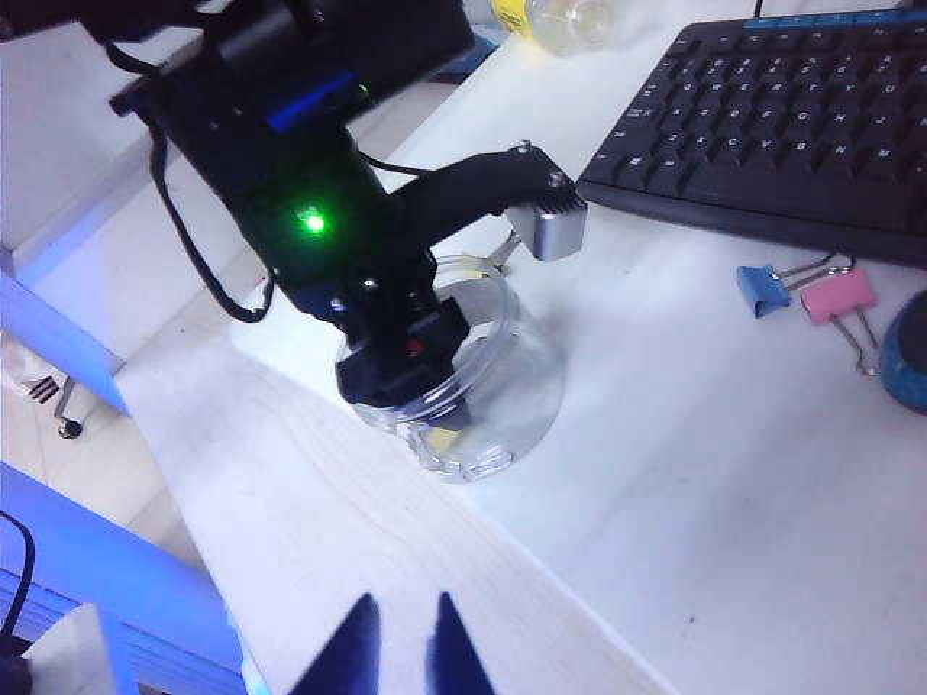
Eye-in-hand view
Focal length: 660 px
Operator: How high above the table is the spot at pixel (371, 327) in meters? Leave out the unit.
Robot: 0.110
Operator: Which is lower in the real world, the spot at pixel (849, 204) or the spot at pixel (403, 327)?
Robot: spot at pixel (849, 204)
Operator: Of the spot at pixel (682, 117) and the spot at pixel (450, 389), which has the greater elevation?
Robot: spot at pixel (450, 389)
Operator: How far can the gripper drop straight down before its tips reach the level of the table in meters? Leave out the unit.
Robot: 0.176
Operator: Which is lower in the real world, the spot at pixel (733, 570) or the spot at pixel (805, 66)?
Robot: spot at pixel (733, 570)
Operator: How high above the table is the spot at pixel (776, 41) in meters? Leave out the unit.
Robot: 0.034
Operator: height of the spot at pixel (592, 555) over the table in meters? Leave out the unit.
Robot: 0.000
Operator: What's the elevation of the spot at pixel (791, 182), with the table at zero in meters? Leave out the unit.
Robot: 0.023
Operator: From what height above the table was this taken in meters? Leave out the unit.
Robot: 0.254
